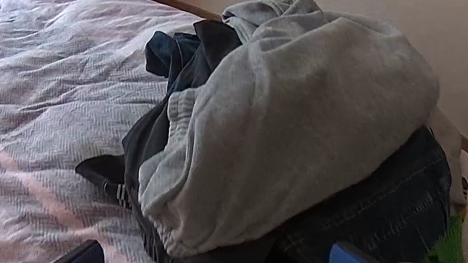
Before grasping, the arm should get the dark garment @ <394, 215> into the image centre. Should the camera yaw left or right?
right
With the camera held level facing north, which way from centre lies the dark garment @ <394, 215>, east or west?
east
